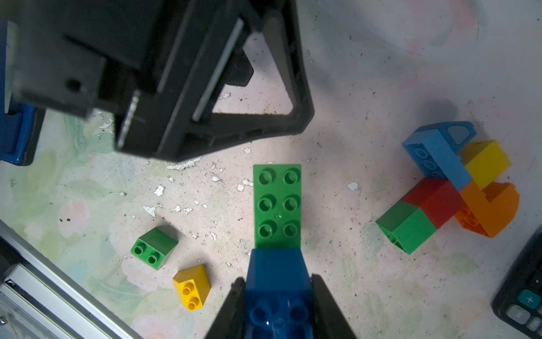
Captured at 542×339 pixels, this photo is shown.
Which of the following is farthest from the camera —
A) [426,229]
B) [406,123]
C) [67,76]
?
[406,123]

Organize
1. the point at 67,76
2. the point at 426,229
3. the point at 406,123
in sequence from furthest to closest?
the point at 406,123
the point at 426,229
the point at 67,76

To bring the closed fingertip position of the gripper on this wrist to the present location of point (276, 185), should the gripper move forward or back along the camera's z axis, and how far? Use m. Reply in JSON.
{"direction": "forward", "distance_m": 0.024}

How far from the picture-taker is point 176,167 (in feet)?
0.709

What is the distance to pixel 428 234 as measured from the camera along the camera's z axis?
0.665 feet

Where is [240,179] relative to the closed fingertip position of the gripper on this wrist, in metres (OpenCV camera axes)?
(-0.039, -0.046, 0.125)

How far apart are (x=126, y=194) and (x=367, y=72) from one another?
0.301 m

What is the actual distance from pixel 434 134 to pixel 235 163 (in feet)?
0.683

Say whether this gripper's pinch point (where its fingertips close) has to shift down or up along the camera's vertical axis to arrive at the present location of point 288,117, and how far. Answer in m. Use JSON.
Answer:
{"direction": "up", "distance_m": 0.077}

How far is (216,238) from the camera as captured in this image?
226 mm

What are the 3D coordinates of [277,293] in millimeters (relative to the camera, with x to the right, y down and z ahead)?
(2, 47, 82)

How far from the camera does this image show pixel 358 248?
0.767ft

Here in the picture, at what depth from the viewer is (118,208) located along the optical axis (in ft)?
0.715

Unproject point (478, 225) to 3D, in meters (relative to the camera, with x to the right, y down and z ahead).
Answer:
(0.231, 0.053, 0.215)

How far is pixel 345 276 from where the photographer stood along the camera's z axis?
9.31 inches

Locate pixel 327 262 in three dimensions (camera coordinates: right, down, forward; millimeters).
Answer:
(65, 99, 234)

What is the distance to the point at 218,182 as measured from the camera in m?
0.220

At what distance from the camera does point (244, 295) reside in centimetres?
8.3

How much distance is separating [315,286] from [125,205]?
23.1 cm

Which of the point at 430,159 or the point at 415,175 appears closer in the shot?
the point at 430,159

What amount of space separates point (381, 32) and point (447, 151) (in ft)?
0.455

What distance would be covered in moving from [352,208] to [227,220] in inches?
5.83

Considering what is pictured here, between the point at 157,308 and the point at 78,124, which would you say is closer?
the point at 78,124

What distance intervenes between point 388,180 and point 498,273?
7.46 inches

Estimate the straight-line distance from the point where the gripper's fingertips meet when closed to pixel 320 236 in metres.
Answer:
0.147

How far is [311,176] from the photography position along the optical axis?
0.733ft

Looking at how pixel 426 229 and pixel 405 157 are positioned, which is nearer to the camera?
pixel 426 229
